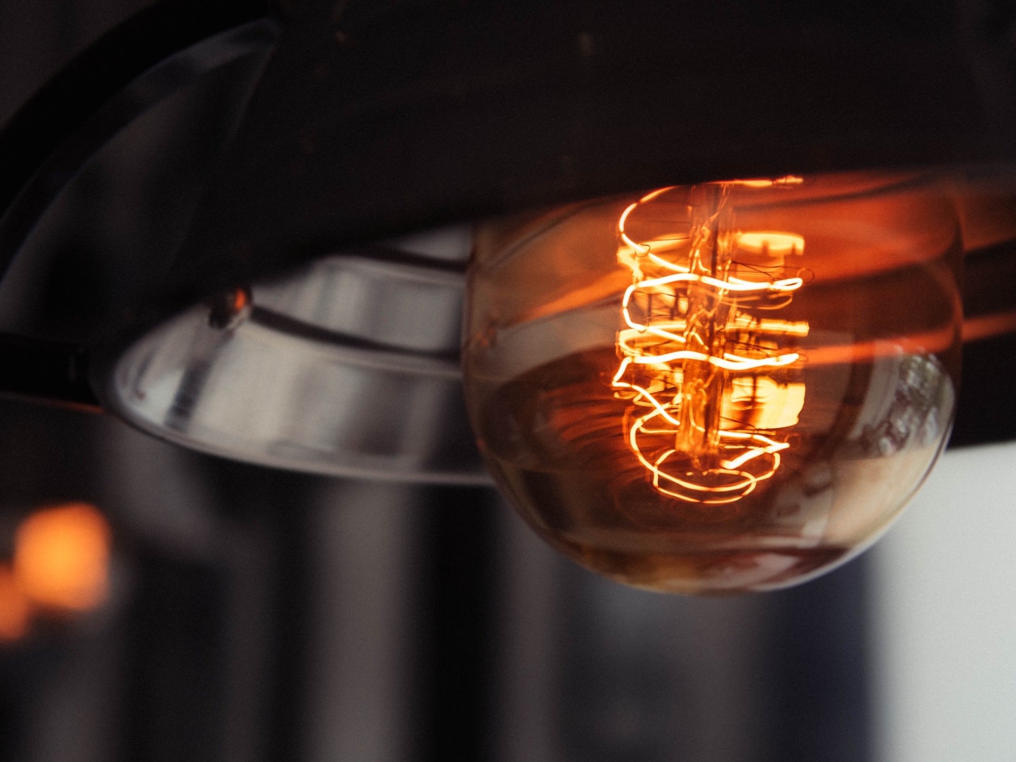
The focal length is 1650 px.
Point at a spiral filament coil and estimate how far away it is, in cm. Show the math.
Pixel: (711, 349)
Edges: (708, 502), (711, 185)
Span in pixels = sqrt((711 - 708)^2 + (502 - 185)^2) = 317 px
Physical span: about 6.1 cm
Depth = focal length * physical span / span in pixels = 1650 * 6.1 / 317 = 31.8 cm
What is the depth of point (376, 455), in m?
0.356
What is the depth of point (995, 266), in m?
0.348
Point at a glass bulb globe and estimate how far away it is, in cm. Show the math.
Pixel: (716, 373)
Edges: (472, 421), (958, 325)
Span in pixels = sqrt((958 - 472)^2 + (421 - 325)^2) = 495 px
Physical span: about 9.5 cm
Depth = focal length * physical span / span in pixels = 1650 * 9.5 / 495 = 31.7 cm
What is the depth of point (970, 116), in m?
0.213
